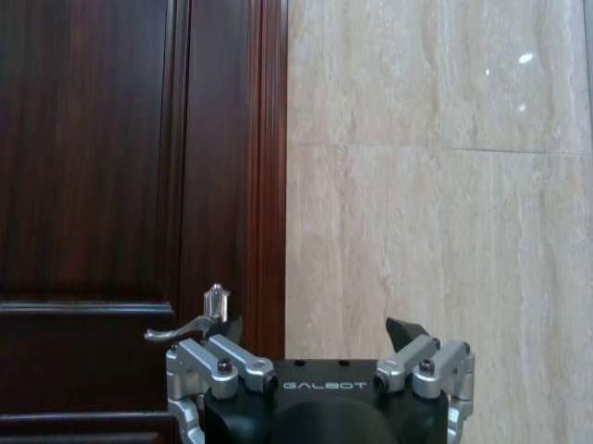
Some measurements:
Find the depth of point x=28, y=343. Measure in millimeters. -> 504 mm
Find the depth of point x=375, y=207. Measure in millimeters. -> 463 mm
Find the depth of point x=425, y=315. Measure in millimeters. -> 452 mm
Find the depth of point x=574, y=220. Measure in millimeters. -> 481 mm
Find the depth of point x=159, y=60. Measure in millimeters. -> 567 mm
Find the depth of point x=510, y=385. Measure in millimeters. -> 450 mm
